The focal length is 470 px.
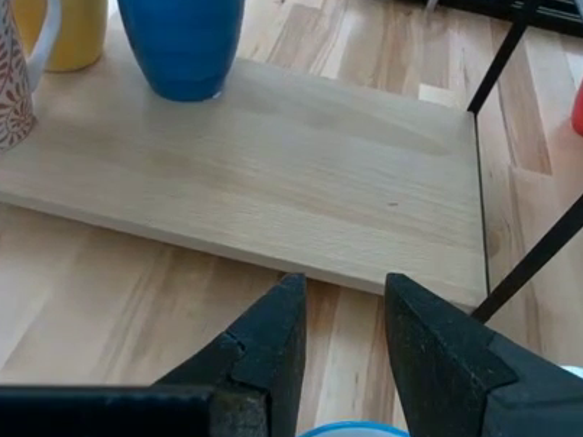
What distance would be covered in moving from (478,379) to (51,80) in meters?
0.393

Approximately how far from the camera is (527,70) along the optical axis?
551 millimetres

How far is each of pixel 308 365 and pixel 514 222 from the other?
0.221 meters

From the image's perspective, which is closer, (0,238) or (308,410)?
(308,410)

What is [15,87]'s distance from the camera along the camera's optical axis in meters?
0.287

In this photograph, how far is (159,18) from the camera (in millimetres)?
297

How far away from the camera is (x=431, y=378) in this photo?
0.251 feet

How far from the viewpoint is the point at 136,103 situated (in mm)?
360

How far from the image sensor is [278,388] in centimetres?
6.3

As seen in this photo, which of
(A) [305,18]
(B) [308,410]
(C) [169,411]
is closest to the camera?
(C) [169,411]

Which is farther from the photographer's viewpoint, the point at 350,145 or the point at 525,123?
the point at 525,123

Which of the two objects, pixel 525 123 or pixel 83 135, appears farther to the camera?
pixel 525 123

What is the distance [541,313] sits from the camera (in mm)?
332

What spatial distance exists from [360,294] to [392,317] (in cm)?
23.4

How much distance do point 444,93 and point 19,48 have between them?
1.296ft

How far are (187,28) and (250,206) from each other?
12.3 cm

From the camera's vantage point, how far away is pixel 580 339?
0.321 meters

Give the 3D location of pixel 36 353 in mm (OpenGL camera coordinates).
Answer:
(-148, -79, -277)

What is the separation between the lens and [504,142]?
0.456 m

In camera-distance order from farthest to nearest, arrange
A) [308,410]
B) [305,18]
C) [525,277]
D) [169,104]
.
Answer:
1. [305,18]
2. [169,104]
3. [308,410]
4. [525,277]

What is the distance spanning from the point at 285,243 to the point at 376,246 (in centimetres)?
5.9

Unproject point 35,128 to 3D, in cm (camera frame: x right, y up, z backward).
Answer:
(-17.9, 6.3, -33.2)

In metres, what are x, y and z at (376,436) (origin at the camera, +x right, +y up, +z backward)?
(0.032, -0.080, -0.172)
